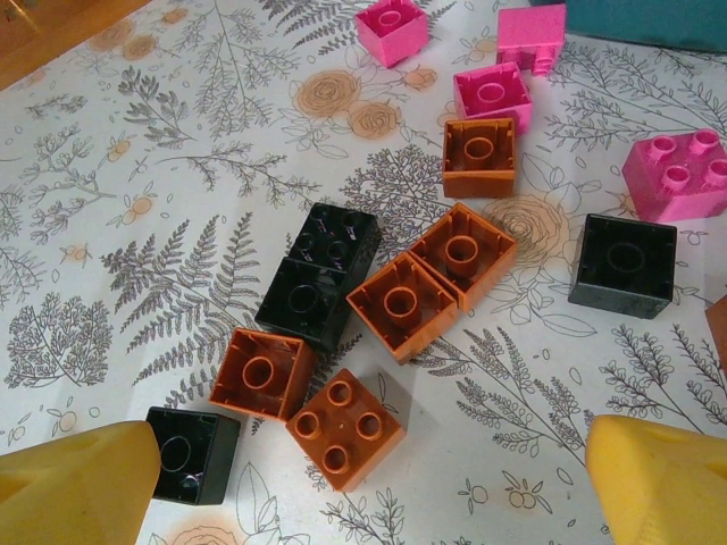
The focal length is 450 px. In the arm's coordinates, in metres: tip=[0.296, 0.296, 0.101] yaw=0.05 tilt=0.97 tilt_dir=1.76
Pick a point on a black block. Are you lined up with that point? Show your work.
Black block: pixel (627, 256)
Going straight down, the gripper lands at: (415, 476)
Offset right in the image ≈ 0.088 m
Offset up in the image ≈ 0.071 m
Image right, in the arm's axes = (cos(yaw), sin(yaw)) = (cos(0.05), sin(0.05)) = (0.999, 0.050)
Image up, in the arm's axes = (-sin(yaw), cos(yaw)) = (-0.050, 0.999)
Move = offset right × image right + offset up × image up = 0.088 × (0.999, 0.050) + 0.071 × (-0.050, 0.999) = (0.084, 0.075) m
Target = tip + move = (0.296, 0.296) + (0.084, 0.075) = (0.380, 0.371) m
Length of the move = √(0.084² + 0.075²) = 0.113 m
Lined up (within 0.02 m)? 0.113 ≥ 0.02, so no
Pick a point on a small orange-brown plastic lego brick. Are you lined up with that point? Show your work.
Small orange-brown plastic lego brick: pixel (344, 430)
Going straight down, the gripper lands at: (415, 476)
Offset right in the image ≈ -0.022 m
Offset up in the image ≈ 0.014 m
Image right, in the arm's axes = (cos(yaw), sin(yaw)) = (cos(0.05), sin(0.05)) = (0.999, 0.050)
Image up, in the arm's axes = (-sin(yaw), cos(yaw)) = (-0.050, 0.999)
Move = offset right × image right + offset up × image up = -0.022 × (0.999, 0.050) + 0.014 × (-0.050, 0.999) = (-0.023, 0.013) m
Target = tip + move = (0.296, 0.296) + (-0.023, 0.013) = (0.273, 0.309) m
Length of the move = √((-0.023)² + 0.013²) = 0.026 m
Lined up (within 0.02 m)? 0.026 ≥ 0.02, so no
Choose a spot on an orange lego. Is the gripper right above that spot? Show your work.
Orange lego: pixel (478, 144)
Going straight down, the gripper lands at: (415, 476)
Offset right in the image ≈ 0.042 m
Offset up in the image ≈ 0.137 m
Image right, in the arm's axes = (cos(yaw), sin(yaw)) = (cos(0.05), sin(0.05)) = (0.999, 0.050)
Image up, in the arm's axes = (-sin(yaw), cos(yaw)) = (-0.050, 0.999)
Move = offset right × image right + offset up × image up = 0.042 × (0.999, 0.050) + 0.137 × (-0.050, 0.999) = (0.035, 0.139) m
Target = tip + move = (0.296, 0.296) + (0.035, 0.139) = (0.331, 0.435) m
Length of the move = √(0.035² + 0.139²) = 0.143 m
Lined up (within 0.02 m)? 0.143 ≥ 0.02, so no
